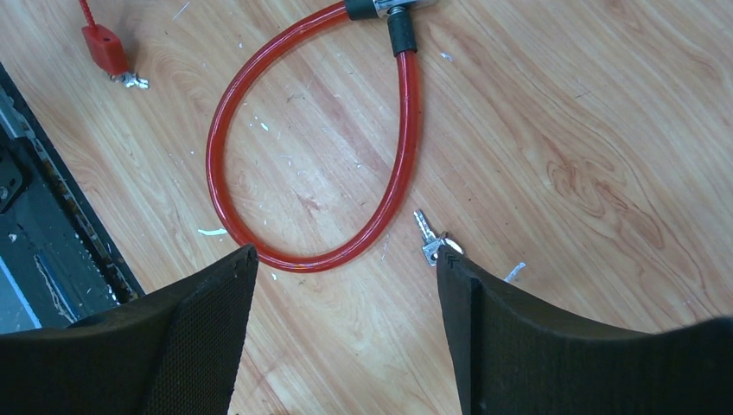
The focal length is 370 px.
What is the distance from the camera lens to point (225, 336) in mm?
112

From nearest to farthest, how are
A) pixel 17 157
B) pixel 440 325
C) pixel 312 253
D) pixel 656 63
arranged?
pixel 656 63 → pixel 440 325 → pixel 312 253 → pixel 17 157

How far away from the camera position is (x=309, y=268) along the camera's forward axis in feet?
0.969

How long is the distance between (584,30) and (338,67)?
0.539 ft

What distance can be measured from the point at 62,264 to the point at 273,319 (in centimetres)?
26.9

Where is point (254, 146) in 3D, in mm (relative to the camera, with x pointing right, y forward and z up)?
(-91, 311, 49)

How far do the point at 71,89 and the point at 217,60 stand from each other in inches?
7.29

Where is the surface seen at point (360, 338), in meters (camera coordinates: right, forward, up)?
(-0.002, 0.295, -0.106)

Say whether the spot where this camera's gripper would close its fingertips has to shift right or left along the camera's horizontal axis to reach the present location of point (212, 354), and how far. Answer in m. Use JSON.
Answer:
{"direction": "left", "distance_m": 0.036}

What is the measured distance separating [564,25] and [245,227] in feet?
0.907

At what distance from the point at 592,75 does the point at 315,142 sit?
0.193 meters

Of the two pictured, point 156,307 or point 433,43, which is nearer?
point 156,307

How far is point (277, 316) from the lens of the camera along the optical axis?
31.9 cm

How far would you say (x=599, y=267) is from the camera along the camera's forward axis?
0.774 feet

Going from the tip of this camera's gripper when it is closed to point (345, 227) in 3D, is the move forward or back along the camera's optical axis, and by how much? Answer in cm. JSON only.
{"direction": "forward", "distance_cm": 14.2}

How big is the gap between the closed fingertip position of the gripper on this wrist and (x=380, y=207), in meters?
0.124

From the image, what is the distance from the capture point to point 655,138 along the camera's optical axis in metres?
0.220

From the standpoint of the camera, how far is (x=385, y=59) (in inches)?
10.57

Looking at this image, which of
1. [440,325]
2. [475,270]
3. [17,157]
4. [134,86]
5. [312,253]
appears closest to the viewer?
[475,270]

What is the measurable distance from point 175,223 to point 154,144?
0.077 metres

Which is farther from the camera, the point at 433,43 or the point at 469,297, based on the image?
the point at 433,43

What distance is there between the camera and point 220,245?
1.090ft

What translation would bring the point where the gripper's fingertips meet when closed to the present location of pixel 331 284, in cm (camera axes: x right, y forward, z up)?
(-2.0, 15.0, -4.4)

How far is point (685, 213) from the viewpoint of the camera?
8.60 inches

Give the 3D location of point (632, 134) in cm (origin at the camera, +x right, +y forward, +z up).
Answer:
(16.3, 22.3, 4.3)

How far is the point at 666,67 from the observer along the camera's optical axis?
0.215 m

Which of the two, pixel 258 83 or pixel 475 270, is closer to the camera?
pixel 475 270
